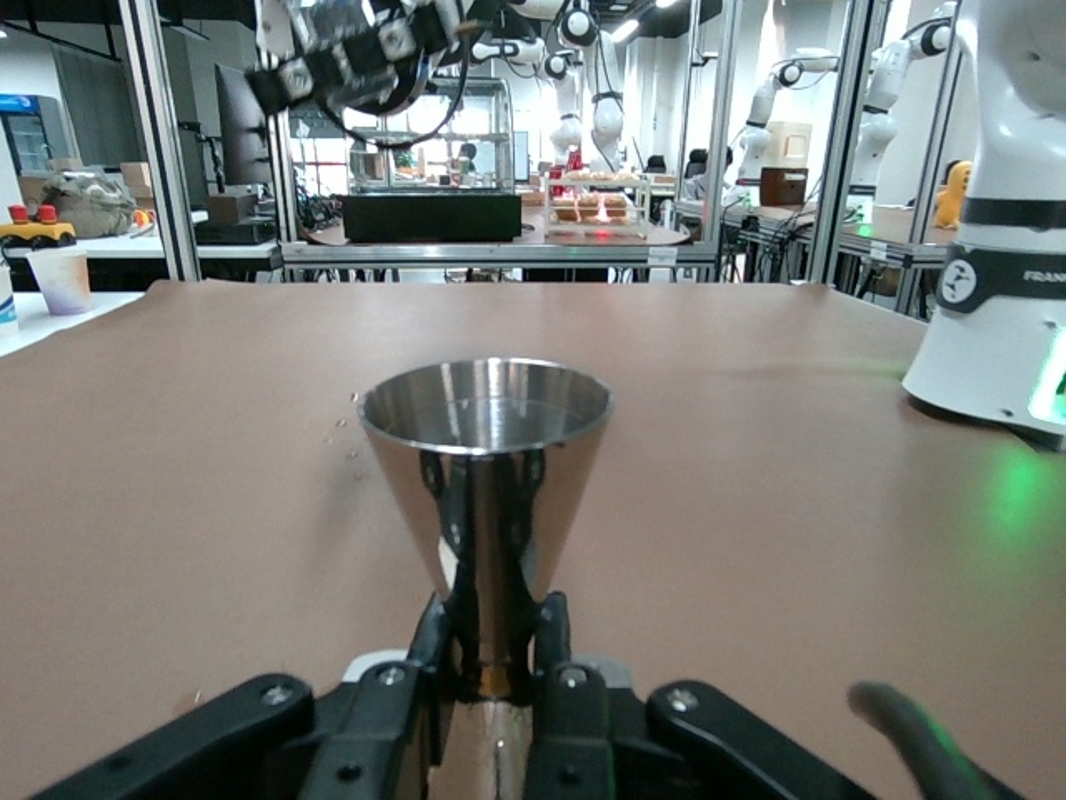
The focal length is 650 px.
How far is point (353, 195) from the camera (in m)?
1.688
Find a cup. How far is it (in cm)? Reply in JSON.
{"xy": [60, 270], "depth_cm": 94.0}
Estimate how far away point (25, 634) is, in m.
0.303
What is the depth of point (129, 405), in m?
0.584
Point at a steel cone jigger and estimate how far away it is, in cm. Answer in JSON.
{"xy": [520, 432], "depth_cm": 13.4}
